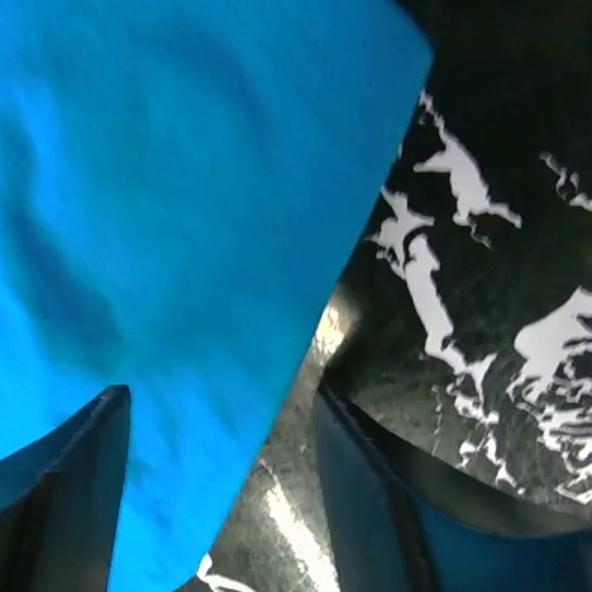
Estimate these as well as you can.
**Question:** how far sideways is the blue cloth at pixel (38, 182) from the tool tip
Answer in centimeters. Roughly is fine.
**Answer:** left: 4 centimeters

**Question:** Is the gripper going to be short of the blue cloth even after moving 5 centimeters in the direction it points? (yes/no)
**Answer:** no

